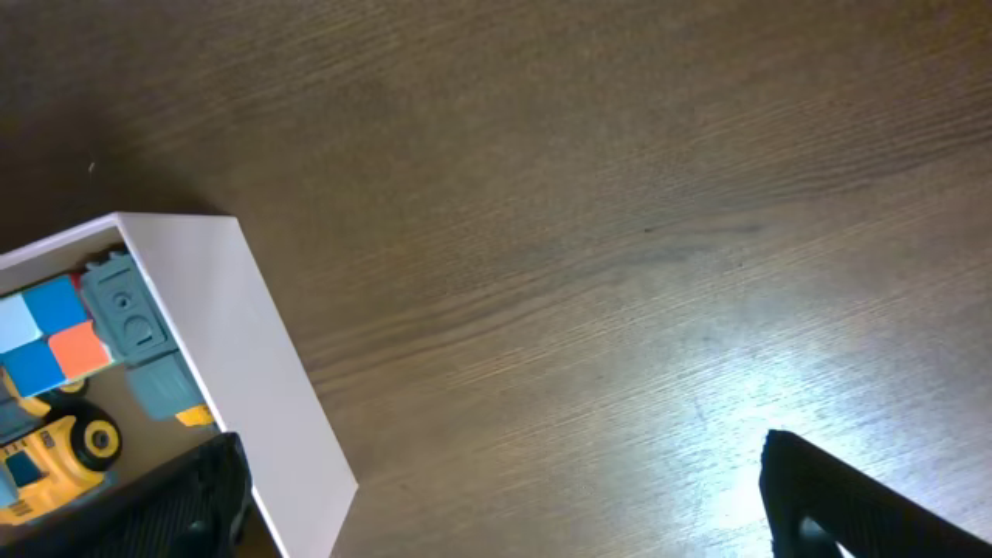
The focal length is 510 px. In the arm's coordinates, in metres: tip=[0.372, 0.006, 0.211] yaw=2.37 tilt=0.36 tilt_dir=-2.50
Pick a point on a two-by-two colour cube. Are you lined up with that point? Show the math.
Two-by-two colour cube: at (53, 351)
Where the gripper would land: (473, 306)
Gap right in the image: about -0.214 m
Gap up in the image: about -0.015 m
Image right, in the arm's axes = (cos(yaw), sin(yaw)) = (cos(2.37), sin(2.37)) = (-0.717, 0.697)
Image up, in the arm's axes = (-sin(yaw), cos(yaw)) = (-0.697, -0.717)
Move = gap right * image right + gap up * image up = -0.214 * (-0.717, 0.697) + (-0.015) * (-0.697, -0.717) = (0.164, -0.138) m
New position = tip + move = (0.372, 0.006) + (0.164, -0.138) = (0.536, -0.132) m
Length of the move = sqrt(0.164^2 + (-0.138)^2) = 0.214 m
Lined up (within 0.02 m)? 0.214 >= 0.02, so no
